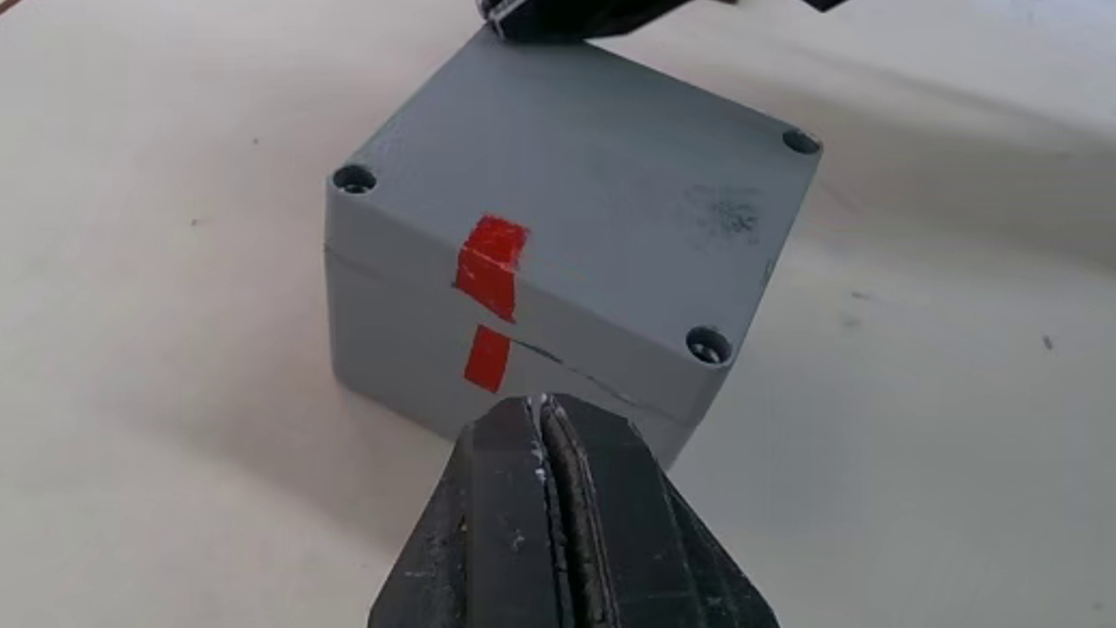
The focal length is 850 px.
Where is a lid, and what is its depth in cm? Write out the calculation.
Position in the image: (594, 196)
Edge pixels: (392, 120), (765, 281)
Apparent size = sqrt((765 - 392)**2 + (281 - 120)**2) = 406 px
Physical size ~ 7.4 cm
Distance from the camera = focal length * physical size / apparent size = 850 * 7.4 / 406 = 15.5 cm
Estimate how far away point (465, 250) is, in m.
0.143
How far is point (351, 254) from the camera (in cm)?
15.6
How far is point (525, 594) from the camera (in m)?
0.063
